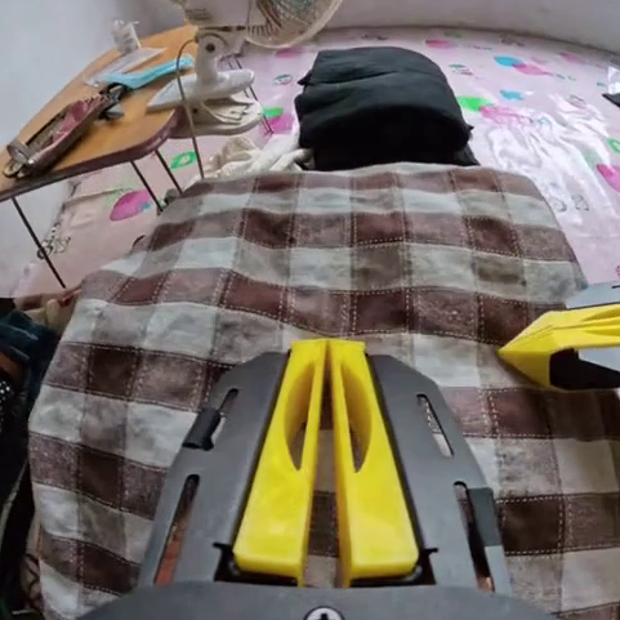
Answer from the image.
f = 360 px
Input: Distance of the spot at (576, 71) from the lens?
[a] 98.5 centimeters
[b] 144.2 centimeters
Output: b
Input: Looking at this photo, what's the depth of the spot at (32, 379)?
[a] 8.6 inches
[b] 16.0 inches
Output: b
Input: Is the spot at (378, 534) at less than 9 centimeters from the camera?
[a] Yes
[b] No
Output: a
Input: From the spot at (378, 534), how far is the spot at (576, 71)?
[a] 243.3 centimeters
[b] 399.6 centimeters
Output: a
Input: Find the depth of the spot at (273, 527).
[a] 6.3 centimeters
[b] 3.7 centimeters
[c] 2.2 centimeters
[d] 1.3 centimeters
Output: a
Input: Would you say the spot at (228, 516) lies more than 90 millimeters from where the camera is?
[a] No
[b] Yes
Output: a
